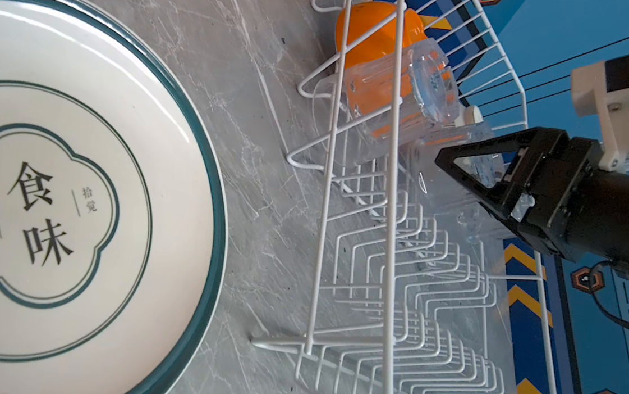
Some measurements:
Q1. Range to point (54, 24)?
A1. roughly 6.3 inches

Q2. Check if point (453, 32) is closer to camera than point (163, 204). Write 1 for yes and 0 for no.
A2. 0

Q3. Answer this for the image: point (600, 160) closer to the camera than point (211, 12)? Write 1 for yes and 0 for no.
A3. 0

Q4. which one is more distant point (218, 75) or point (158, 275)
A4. point (218, 75)

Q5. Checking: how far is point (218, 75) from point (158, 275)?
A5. roughly 6.6 inches

